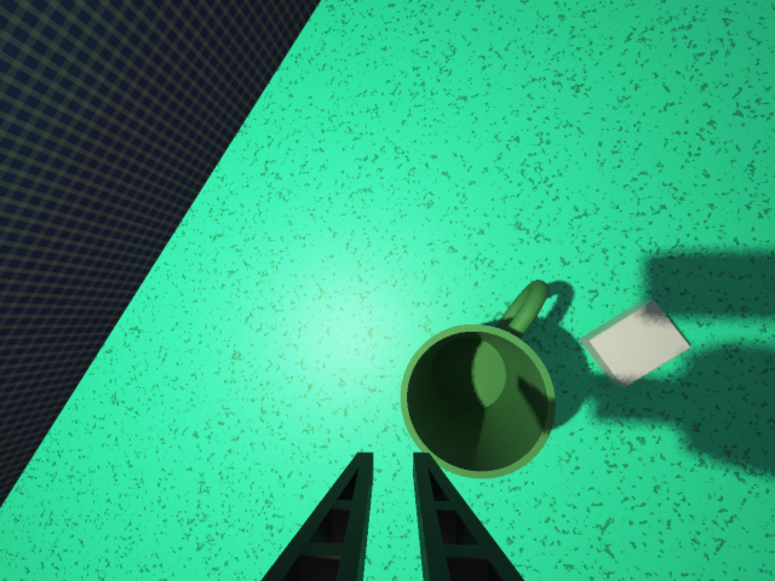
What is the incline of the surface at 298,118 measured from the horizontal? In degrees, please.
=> Approx. 0 deg.
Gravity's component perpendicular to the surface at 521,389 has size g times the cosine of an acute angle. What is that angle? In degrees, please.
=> Approx. 85 deg.
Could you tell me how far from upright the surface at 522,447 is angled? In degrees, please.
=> Approx. 1 deg.
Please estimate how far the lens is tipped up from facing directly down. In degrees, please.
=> Approx. 11 deg.
